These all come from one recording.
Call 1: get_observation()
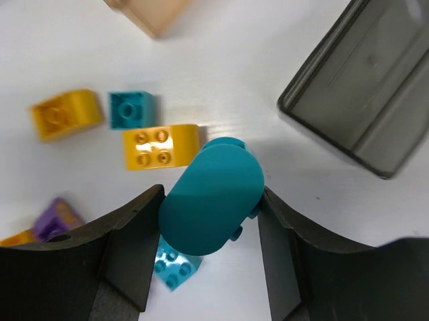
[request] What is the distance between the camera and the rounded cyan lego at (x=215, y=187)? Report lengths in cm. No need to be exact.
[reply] 13 cm.
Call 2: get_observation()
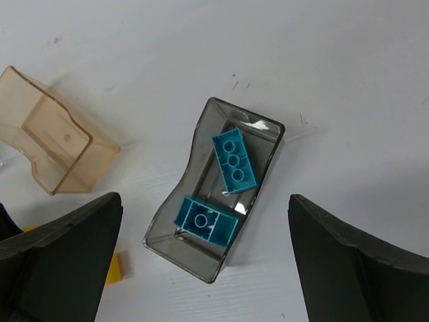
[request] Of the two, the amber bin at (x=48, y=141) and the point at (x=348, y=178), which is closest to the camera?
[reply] The point at (x=348, y=178).
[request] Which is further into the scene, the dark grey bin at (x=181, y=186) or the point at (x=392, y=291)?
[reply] The dark grey bin at (x=181, y=186).
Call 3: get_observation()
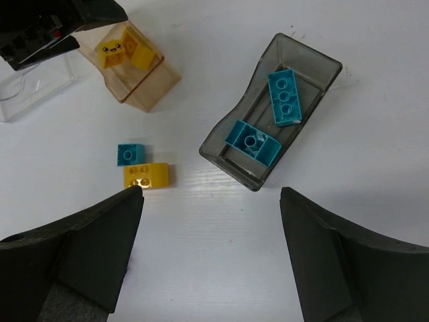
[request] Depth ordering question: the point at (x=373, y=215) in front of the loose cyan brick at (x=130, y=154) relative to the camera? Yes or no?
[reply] Yes.
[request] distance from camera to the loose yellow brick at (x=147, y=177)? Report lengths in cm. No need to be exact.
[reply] 34 cm.
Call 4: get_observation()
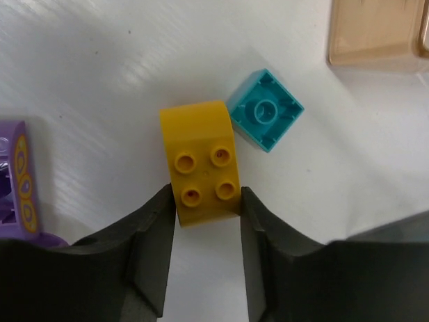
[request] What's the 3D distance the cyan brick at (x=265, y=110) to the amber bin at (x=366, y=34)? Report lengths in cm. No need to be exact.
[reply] 6 cm.
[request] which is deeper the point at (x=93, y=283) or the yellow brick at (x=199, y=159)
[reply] The yellow brick at (x=199, y=159).
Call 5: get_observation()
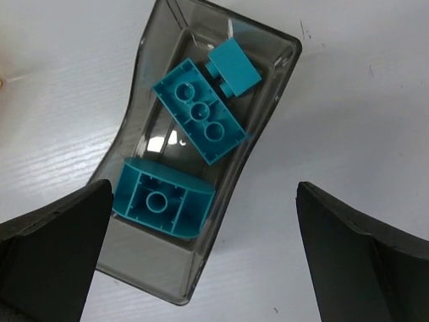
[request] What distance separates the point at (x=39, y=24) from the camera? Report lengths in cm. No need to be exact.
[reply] 24 cm.
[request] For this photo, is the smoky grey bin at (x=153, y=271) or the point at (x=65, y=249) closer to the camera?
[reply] The point at (x=65, y=249).
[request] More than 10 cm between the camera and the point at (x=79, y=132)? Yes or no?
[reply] Yes.
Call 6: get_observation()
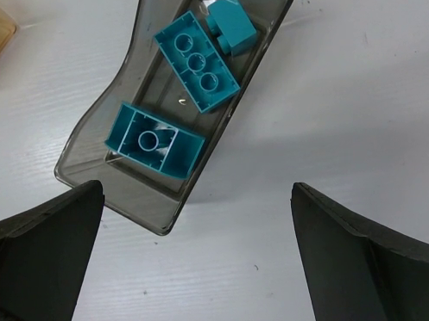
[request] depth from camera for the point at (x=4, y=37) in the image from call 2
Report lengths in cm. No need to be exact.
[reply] 48 cm.
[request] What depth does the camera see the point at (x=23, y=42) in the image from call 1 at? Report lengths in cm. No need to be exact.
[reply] 25 cm.
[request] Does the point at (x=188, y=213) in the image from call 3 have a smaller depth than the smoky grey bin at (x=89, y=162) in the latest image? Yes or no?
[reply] No.
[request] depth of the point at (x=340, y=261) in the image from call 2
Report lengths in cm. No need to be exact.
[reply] 9 cm.
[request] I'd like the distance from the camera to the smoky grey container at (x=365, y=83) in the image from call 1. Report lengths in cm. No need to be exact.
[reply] 20 cm.
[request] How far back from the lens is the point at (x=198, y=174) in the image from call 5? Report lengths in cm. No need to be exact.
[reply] 24 cm.
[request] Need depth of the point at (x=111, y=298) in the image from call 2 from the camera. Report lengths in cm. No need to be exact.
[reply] 38 cm.
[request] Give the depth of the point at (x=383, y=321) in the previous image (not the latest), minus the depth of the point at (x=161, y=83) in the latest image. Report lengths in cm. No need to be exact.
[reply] -18 cm.
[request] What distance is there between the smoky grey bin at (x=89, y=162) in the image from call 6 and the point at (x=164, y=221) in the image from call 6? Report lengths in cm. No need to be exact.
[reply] 7 cm.
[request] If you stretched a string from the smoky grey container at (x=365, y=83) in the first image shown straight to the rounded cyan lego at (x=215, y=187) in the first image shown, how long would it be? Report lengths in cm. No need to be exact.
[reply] 16 cm.
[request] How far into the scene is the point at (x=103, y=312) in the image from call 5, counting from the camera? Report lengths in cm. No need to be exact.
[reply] 26 cm.
